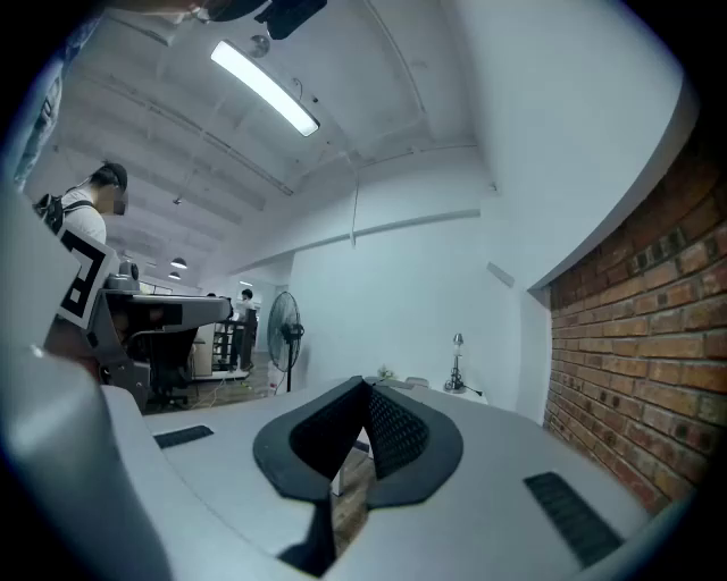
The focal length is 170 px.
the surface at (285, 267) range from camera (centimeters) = 298.2
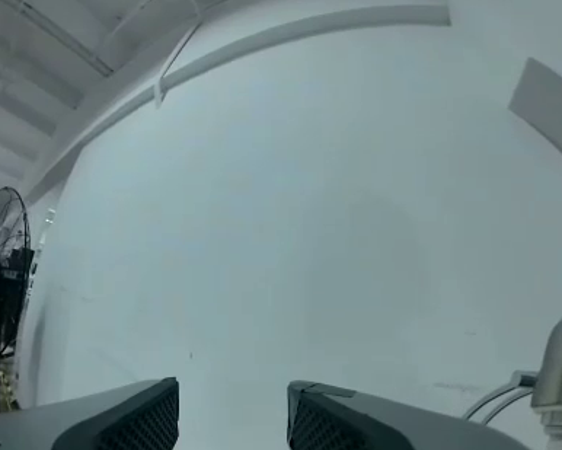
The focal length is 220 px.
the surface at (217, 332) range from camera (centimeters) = 36.5
